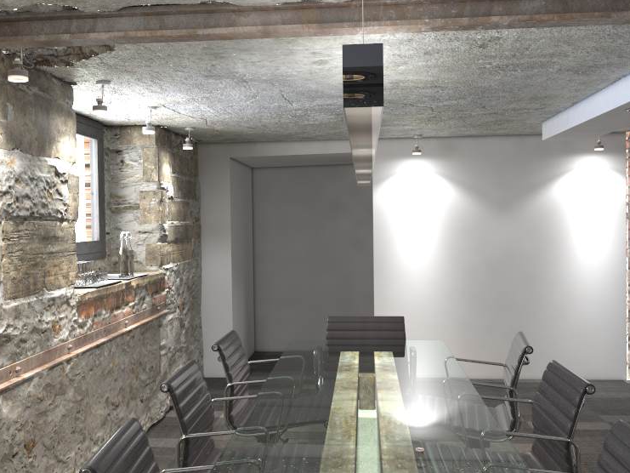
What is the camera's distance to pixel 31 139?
3362 mm

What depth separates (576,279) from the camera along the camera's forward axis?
6671 millimetres

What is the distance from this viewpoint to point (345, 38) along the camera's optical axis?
9.92 ft

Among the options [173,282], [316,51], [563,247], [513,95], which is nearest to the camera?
[316,51]

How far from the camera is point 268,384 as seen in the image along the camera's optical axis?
3.30m

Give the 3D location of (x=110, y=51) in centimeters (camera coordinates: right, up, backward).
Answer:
(-86, 78, -315)

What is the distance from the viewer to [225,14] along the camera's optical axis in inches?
101

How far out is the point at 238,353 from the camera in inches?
156

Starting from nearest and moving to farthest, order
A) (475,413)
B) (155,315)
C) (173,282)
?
(475,413), (155,315), (173,282)

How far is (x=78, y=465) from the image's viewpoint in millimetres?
3823

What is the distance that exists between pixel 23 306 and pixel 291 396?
124 cm

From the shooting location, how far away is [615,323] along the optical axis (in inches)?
262

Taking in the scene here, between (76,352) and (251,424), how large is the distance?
4.66 feet

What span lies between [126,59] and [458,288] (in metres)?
4.22

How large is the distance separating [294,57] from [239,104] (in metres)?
1.35

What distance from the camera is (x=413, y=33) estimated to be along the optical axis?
296 centimetres

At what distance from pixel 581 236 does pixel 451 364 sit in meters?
3.42

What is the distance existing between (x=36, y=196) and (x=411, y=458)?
2.08 m

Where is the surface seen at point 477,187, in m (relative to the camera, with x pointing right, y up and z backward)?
(1.43, 0.43, -6.71)

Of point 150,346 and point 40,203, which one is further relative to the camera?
point 150,346

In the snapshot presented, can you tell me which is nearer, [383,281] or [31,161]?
[31,161]

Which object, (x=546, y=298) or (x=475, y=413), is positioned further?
(x=546, y=298)

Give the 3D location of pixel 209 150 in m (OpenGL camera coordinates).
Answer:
(-0.96, 0.79, -6.85)
